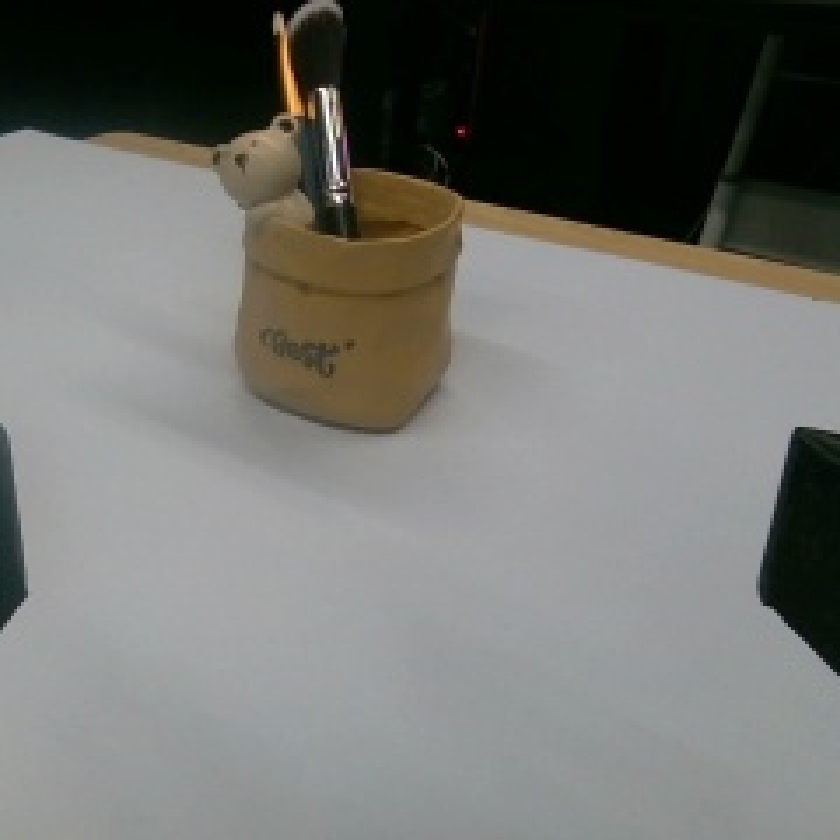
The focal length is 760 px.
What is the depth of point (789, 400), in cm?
29.9
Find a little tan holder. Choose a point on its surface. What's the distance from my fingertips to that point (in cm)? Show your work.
Where the fingertips would meet: at (380, 463), depth ≈ 11.2 cm
Little tan holder: at (344, 299), depth ≈ 25.2 cm
Forward = object depth - fingertip depth = 25.2 - 11.2 = 14.0 cm
Right of the fingertips ≈ -0.1 cm
Down from the fingertips ≈ -4.6 cm
Total distance = sqrt(forward^2 + right^2 + down^2) = sqrt(14.0^2 + (-0.1)^2 + (-4.6)^2) = 14.7 cm
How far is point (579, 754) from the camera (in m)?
0.178
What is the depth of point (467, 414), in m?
0.294
